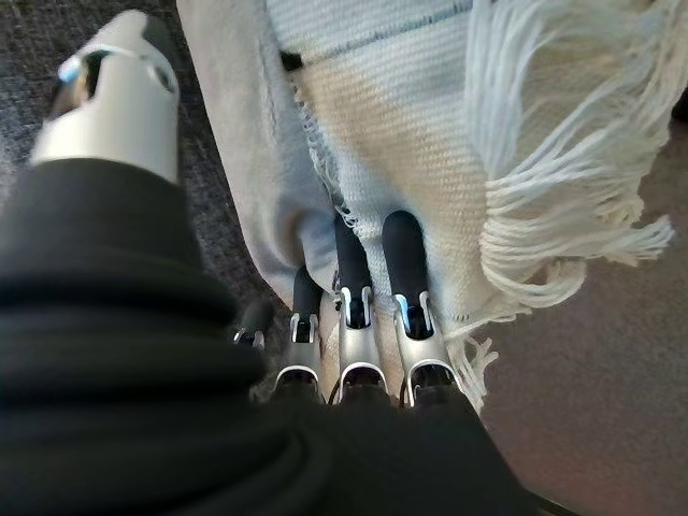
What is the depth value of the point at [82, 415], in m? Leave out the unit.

0.044

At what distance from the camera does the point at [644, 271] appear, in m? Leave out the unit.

0.316

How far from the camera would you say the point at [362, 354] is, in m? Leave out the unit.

0.098

